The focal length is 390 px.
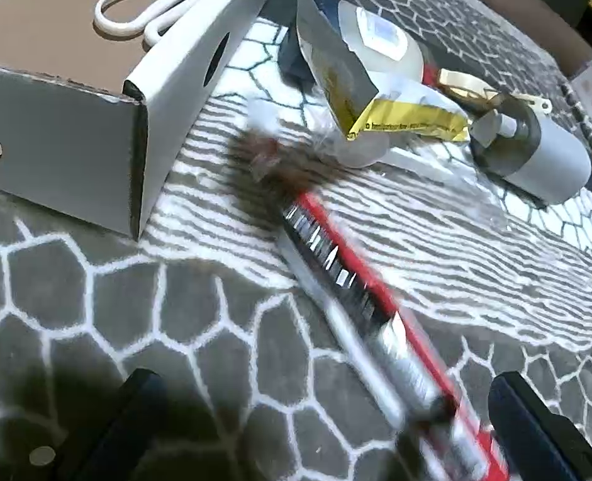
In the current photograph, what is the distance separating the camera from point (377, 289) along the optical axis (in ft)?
0.469

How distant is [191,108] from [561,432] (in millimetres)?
156

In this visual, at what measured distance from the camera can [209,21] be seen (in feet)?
0.320

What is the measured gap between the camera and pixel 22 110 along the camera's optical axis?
0.078 metres

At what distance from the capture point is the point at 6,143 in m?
0.091

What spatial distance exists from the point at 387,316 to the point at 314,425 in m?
0.048

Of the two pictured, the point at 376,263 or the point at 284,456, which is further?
the point at 376,263

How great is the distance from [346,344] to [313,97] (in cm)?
13.4

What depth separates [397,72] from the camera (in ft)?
0.627

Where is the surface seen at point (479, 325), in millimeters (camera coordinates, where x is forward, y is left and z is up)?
(173, -90, -41)

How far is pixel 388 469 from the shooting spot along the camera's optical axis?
12.3 cm

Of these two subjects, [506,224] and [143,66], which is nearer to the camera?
[143,66]

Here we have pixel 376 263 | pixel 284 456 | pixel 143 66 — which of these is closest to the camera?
pixel 143 66

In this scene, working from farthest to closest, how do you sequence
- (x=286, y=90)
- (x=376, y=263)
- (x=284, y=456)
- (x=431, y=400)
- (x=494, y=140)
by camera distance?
(x=494, y=140) > (x=286, y=90) > (x=376, y=263) > (x=431, y=400) > (x=284, y=456)

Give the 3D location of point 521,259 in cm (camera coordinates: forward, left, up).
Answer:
(21.3, -14.0, -1.0)

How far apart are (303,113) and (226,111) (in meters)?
0.041

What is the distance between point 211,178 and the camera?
0.155 meters

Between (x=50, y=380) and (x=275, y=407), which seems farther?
(x=275, y=407)

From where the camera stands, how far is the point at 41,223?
119 mm

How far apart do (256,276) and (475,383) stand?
0.362 feet

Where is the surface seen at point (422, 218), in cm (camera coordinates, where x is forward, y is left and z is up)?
(19.1, -6.4, 1.2)

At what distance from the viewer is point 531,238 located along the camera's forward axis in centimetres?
22.8

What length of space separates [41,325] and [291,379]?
0.087 m
